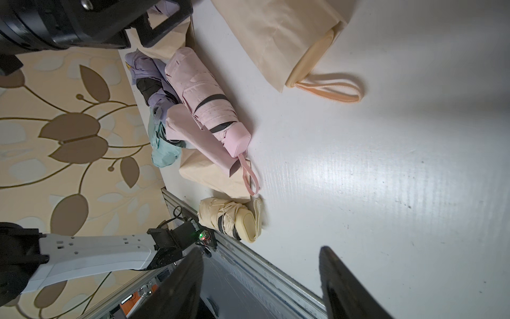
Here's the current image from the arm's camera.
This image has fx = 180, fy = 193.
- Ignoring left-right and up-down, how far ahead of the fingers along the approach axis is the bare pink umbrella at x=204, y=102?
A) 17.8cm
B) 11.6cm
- A
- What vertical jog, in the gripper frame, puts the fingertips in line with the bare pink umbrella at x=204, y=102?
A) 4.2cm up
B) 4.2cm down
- A
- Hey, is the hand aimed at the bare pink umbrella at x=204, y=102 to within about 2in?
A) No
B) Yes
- A
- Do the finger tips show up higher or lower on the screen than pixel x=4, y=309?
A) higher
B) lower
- A
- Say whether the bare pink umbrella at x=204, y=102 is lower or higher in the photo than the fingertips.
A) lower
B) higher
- B
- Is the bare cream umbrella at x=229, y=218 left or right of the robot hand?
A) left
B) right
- A
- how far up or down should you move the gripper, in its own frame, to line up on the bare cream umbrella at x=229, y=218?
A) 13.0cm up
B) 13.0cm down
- B
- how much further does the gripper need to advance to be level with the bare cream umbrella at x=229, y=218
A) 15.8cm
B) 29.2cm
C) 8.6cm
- A
